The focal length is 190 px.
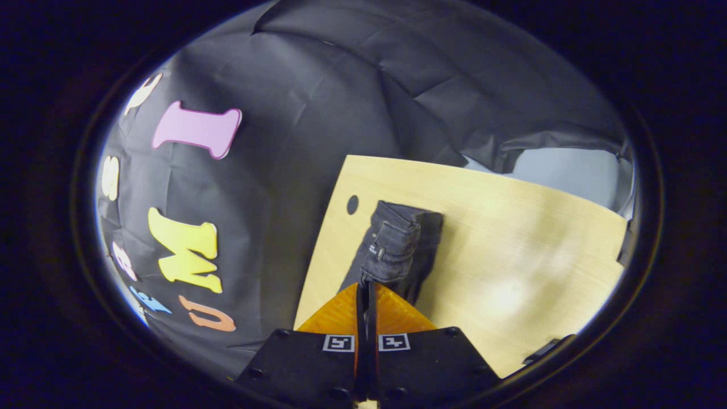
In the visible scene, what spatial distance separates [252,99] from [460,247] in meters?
0.61

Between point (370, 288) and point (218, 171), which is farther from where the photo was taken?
point (218, 171)

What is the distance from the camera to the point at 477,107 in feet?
1.74

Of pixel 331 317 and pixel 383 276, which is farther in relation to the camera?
pixel 383 276

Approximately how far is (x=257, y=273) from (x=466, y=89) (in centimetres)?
110.2

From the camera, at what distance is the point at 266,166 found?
0.45 meters

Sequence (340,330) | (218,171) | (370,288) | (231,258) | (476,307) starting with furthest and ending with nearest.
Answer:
(231,258) > (218,171) > (476,307) > (370,288) > (340,330)

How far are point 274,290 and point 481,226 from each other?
2.378ft

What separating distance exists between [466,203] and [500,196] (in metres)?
0.05

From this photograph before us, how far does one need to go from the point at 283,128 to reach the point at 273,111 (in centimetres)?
7.0

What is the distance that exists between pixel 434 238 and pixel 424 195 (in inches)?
3.47

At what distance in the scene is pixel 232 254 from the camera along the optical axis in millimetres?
456

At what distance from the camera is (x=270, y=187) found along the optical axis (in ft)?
1.54

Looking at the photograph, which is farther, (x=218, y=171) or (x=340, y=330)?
(x=218, y=171)

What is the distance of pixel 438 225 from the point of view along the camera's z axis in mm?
240

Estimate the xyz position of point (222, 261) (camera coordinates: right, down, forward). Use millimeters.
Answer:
(-470, 195, 445)

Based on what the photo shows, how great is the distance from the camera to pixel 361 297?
0.366ft

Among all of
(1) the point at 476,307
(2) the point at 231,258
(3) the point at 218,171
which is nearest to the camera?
(1) the point at 476,307

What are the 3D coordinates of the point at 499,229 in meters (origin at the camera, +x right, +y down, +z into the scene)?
(0.163, 0.028, 0.175)

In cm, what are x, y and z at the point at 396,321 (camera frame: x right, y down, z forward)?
(1.7, 6.9, 8.0)

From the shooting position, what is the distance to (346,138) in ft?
1.79

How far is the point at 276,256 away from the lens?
1.801 ft

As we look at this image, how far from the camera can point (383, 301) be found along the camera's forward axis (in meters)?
0.10
